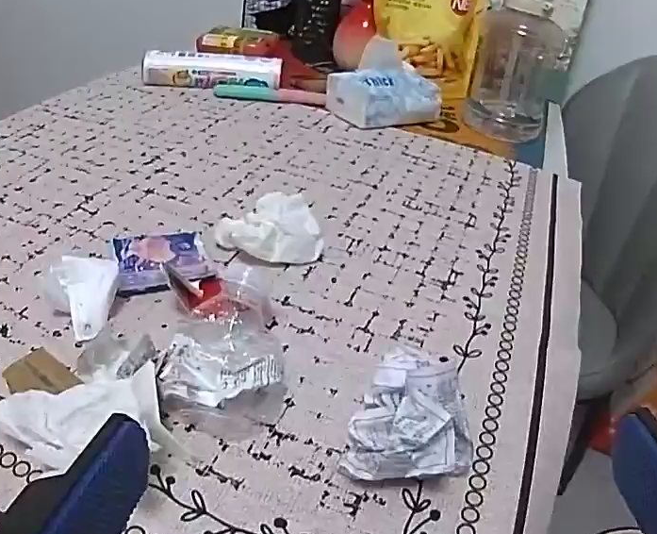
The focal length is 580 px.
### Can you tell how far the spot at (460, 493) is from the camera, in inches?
11.8

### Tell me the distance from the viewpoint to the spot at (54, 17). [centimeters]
146.3

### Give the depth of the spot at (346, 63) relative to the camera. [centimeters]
94.2

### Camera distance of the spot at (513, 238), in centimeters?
54.8

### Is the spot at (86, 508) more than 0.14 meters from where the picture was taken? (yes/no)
No

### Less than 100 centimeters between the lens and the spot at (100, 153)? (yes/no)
Yes

